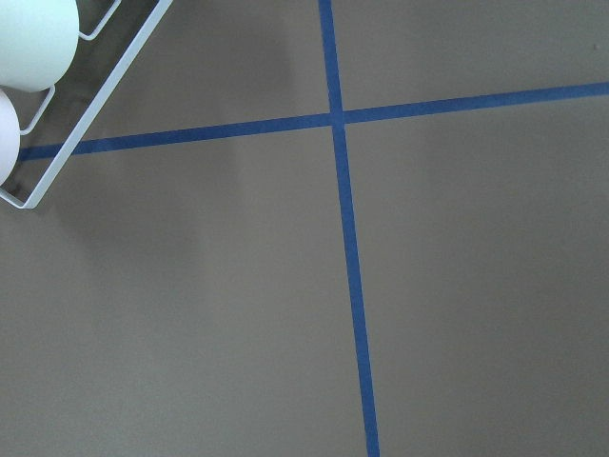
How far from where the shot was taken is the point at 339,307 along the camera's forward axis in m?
0.344

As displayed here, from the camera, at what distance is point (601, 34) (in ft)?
1.104

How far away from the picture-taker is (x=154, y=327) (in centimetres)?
34.4

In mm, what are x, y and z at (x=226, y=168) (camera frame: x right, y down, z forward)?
(-60, -48, 339)

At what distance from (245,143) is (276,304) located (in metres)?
0.126

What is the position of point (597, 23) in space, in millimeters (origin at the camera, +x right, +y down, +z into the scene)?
(224, -159, 336)

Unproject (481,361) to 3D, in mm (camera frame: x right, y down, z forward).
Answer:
(139, 102, 347)

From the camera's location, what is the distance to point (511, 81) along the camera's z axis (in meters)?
0.338

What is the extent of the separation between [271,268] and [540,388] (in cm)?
23.2

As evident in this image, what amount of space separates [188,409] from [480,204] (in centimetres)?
27.8

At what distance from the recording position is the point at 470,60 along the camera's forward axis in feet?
1.106

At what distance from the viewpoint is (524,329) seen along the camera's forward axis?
0.346 meters

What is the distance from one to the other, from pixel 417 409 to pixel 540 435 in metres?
0.101

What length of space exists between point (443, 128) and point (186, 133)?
19.7 cm

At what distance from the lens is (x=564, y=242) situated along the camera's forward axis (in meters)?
0.343

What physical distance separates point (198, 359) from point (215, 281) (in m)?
0.063

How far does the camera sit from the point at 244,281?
1.126 feet

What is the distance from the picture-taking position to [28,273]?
342 millimetres
